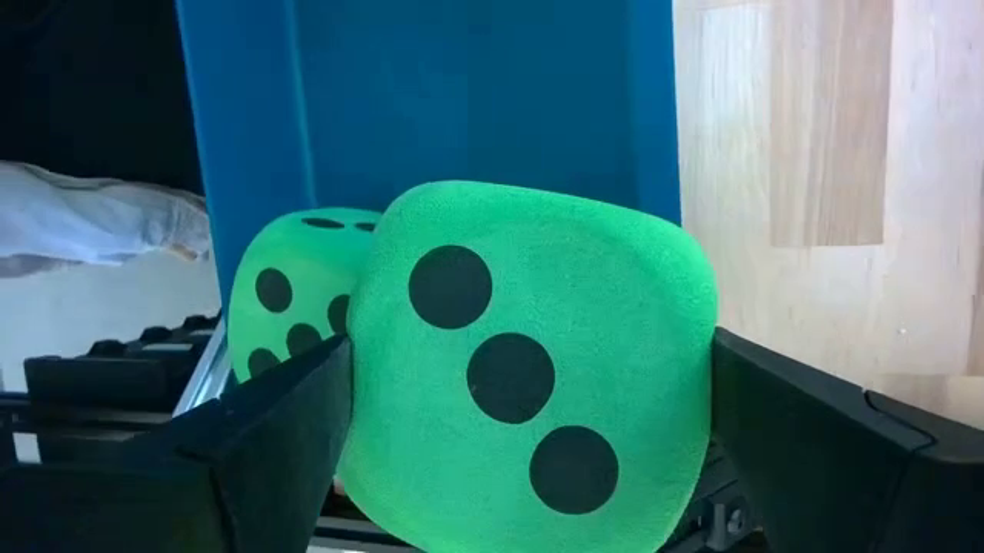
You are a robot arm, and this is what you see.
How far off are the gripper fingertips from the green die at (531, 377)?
0.5in
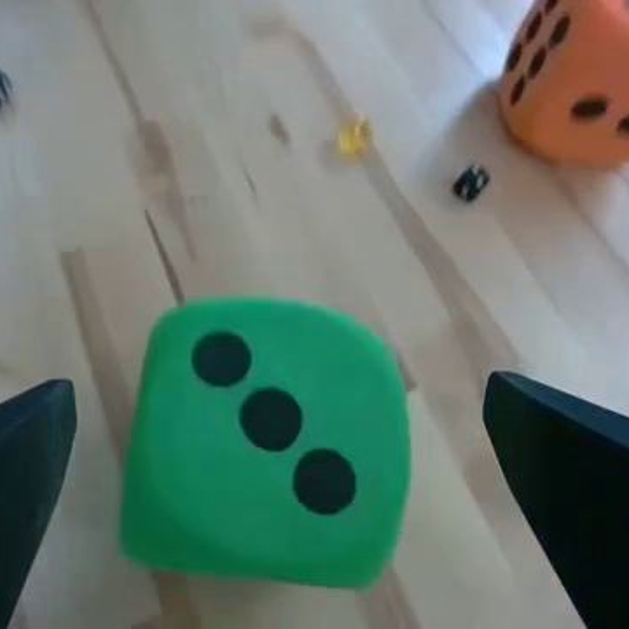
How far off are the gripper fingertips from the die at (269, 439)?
1.9in
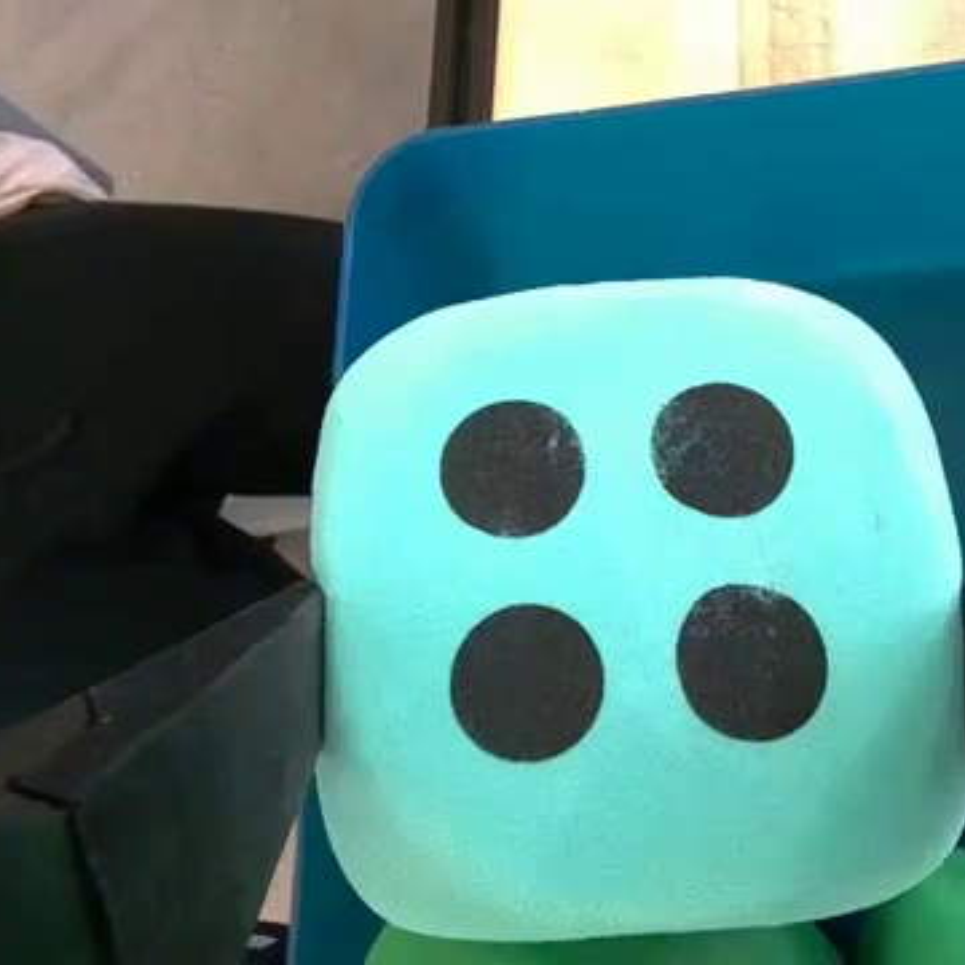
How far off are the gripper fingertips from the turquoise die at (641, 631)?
0.4in
